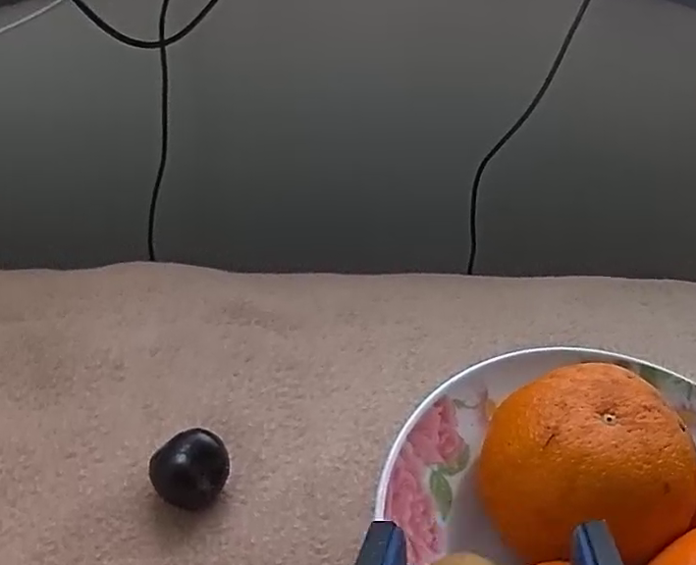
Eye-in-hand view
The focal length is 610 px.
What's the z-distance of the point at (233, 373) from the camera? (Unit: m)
0.247 m
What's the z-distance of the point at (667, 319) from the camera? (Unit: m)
0.313 m
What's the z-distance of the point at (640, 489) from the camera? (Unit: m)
0.146 m
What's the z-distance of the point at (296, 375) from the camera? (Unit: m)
0.249 m
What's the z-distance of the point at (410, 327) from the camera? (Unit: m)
0.283 m
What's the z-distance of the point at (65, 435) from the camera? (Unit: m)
0.211 m
